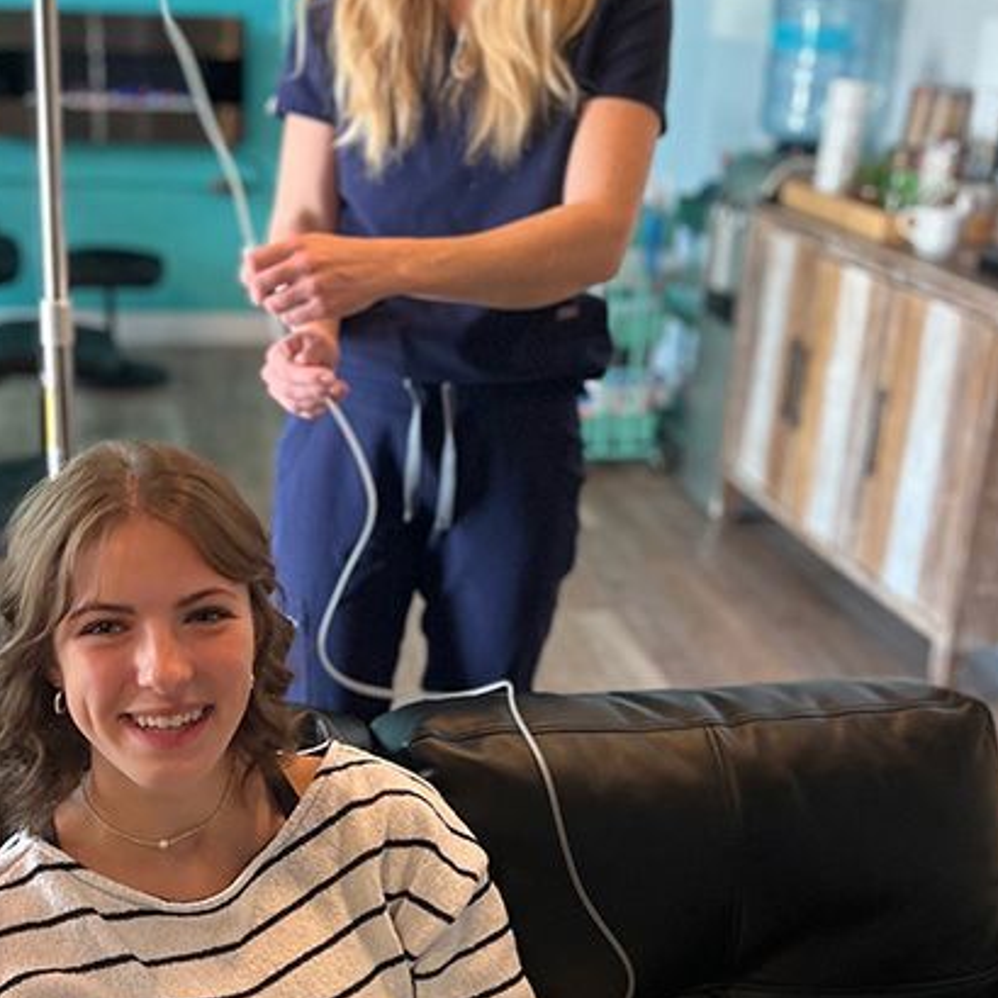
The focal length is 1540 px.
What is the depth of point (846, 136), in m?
3.427
